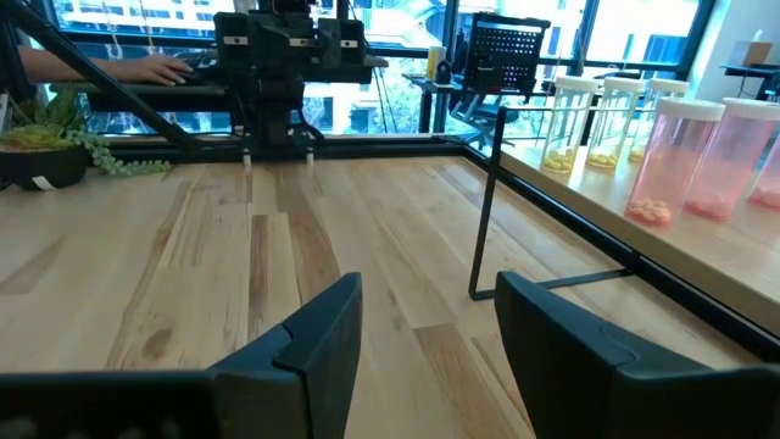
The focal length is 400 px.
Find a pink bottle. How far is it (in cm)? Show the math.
Pixel: (686, 116)
Opposite edges: (654, 226), (693, 100)
Size in pixels = √((693 − 654)² + (226 − 100)²) = 132 px
Actual size ≈ 6.3 cm
Distance = focal length × actual size ÷ size in pixels = 400 × 6.3 ÷ 132 = 19.1 cm
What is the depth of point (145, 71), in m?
0.923
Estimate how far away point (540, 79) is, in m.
2.576
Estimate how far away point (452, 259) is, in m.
0.445
